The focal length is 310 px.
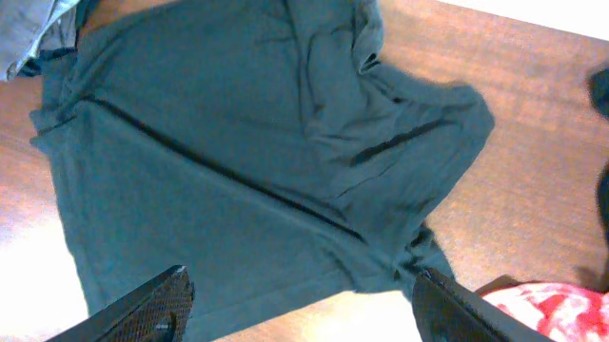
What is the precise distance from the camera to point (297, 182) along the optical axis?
433mm

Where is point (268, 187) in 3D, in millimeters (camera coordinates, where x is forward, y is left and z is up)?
(436, 46, -25)

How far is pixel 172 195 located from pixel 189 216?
0.04 metres

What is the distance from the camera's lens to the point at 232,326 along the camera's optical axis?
413 mm

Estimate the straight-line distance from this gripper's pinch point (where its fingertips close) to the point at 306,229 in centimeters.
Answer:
33.0

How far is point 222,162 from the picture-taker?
17.62 inches

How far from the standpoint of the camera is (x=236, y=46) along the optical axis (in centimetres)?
47.3

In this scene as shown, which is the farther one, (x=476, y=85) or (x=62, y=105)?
(x=62, y=105)

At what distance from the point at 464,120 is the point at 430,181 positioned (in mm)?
100

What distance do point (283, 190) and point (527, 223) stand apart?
1.064 feet

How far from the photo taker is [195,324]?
41.8cm

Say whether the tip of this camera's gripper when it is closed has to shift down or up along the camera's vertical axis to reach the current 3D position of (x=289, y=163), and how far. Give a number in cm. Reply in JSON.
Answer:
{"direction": "up", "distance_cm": 4.4}

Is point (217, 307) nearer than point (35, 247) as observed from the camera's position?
Yes

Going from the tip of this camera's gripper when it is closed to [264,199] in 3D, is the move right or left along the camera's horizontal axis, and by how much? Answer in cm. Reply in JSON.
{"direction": "left", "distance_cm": 5.2}

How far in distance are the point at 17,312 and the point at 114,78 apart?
371mm

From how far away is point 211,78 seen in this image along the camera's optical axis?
469 millimetres

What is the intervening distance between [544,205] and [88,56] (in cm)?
70.2

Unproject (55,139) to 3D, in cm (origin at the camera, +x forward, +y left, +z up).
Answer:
(47.3, 38.1, 4.8)

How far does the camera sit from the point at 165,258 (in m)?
0.43

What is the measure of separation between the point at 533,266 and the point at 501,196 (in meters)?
0.10

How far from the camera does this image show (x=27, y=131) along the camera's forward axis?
48.4 centimetres

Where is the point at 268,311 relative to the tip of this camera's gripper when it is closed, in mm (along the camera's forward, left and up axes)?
(317, 44, -154)

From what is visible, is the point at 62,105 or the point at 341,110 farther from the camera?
the point at 62,105

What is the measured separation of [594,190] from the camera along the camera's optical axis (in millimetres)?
396

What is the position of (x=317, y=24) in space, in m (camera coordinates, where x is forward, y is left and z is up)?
(0.462, -0.023, 0.219)
